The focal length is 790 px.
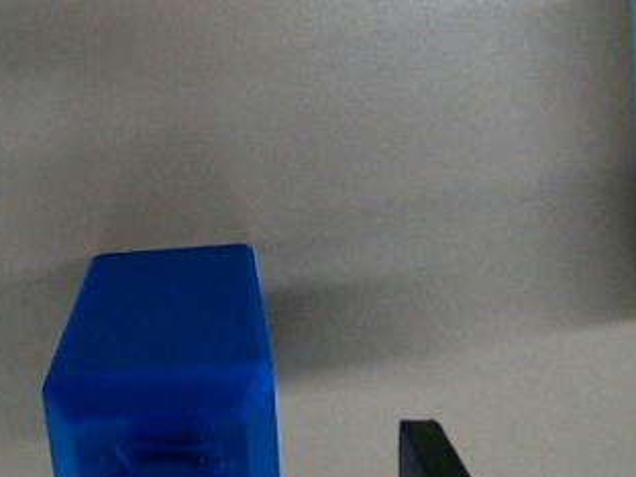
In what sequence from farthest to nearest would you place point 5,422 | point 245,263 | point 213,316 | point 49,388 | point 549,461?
point 549,461 > point 5,422 > point 245,263 > point 213,316 > point 49,388

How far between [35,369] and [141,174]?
0.217 ft

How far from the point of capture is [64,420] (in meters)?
0.15

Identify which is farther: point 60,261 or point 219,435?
point 60,261

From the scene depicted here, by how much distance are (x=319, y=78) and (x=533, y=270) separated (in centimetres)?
8.3

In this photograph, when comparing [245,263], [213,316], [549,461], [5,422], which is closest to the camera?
[213,316]

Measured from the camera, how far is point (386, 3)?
0.672 feet

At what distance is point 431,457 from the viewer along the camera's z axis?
13.0 cm

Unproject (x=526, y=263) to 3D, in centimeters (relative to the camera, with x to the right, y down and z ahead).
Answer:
(5.8, 0.7, 23.3)

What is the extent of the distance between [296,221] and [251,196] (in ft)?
0.05

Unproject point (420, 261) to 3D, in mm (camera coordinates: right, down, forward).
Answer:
(28, 6, 229)

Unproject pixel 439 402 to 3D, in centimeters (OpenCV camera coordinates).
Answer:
(3.5, 4.8, 24.4)

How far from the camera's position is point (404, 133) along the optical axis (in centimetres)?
21.6

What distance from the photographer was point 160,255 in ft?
0.70

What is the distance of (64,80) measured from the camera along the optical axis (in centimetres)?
19.9

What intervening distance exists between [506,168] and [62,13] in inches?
5.02

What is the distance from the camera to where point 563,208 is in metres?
0.23

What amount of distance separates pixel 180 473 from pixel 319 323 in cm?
8.7

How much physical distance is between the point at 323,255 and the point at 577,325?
0.08m

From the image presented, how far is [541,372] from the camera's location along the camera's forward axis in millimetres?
245

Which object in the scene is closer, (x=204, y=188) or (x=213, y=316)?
(x=213, y=316)

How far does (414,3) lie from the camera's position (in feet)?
0.68

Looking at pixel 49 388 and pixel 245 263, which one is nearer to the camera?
pixel 49 388
